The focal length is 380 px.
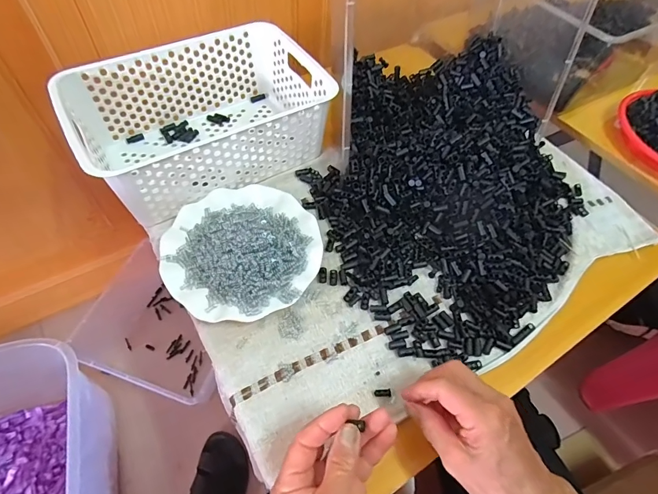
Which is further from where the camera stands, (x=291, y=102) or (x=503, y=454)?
(x=291, y=102)

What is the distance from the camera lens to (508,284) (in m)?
0.447

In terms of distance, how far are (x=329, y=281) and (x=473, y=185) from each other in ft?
0.725

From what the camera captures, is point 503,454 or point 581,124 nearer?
point 503,454

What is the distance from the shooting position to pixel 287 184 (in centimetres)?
54.1

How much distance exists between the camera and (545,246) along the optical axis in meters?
0.494

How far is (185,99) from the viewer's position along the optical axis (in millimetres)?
575

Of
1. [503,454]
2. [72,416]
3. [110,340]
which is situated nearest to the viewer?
[503,454]

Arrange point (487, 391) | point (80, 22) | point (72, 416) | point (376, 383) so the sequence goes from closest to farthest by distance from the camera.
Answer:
point (487, 391) < point (376, 383) < point (80, 22) < point (72, 416)

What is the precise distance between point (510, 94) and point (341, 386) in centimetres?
45.6

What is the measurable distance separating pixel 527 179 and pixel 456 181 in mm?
105

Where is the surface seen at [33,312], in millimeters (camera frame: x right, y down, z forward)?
(-679, 150, 883)

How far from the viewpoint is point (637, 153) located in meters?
0.615

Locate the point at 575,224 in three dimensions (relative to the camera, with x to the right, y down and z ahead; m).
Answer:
(0.336, -0.031, 0.524)

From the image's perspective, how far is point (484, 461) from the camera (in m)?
0.293

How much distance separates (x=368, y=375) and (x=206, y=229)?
0.821ft

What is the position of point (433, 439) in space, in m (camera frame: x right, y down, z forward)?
(0.089, 0.163, 0.324)

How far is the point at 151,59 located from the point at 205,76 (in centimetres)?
7.6

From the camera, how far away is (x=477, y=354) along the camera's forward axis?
0.414m

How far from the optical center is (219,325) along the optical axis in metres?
0.416

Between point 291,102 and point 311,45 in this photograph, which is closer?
point 291,102

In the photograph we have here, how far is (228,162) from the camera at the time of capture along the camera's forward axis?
470mm

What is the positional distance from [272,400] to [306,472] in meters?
0.093
